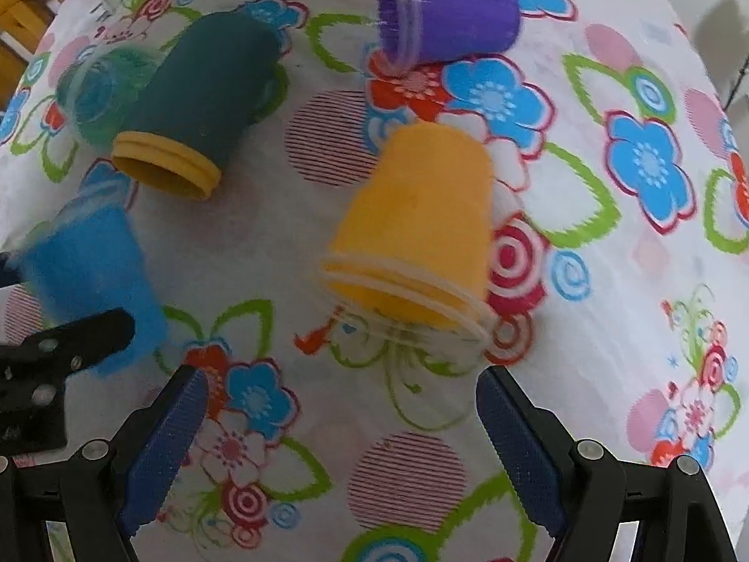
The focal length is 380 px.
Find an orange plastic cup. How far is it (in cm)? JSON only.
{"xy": [419, 228], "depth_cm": 12.6}
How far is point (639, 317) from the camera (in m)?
0.163
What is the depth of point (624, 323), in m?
0.164
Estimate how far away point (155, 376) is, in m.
0.194
